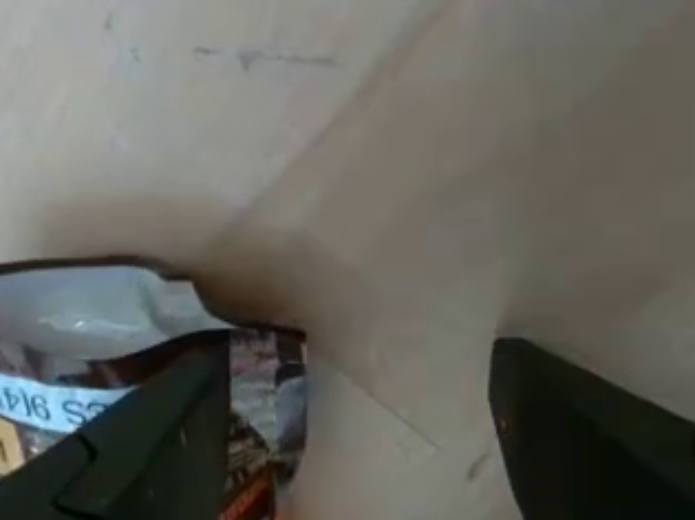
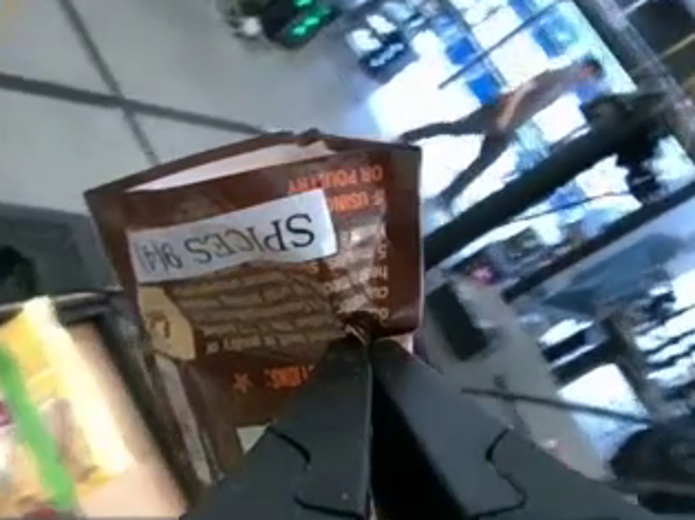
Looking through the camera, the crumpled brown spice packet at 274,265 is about 110 mm away.
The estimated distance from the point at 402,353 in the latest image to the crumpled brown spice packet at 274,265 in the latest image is 24 mm.
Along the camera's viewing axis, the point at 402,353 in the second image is 101 mm out.
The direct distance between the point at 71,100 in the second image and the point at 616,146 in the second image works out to 2037 mm.
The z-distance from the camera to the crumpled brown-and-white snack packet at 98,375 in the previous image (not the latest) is 98 mm.
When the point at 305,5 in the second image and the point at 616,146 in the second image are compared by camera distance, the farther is the point at 305,5 in the second image.
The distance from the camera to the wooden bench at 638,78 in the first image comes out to 86 mm.
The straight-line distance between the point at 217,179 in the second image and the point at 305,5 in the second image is 4730 mm.
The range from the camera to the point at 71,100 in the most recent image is 2459 mm.
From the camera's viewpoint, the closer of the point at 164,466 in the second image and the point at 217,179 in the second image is the point at 217,179 in the second image.
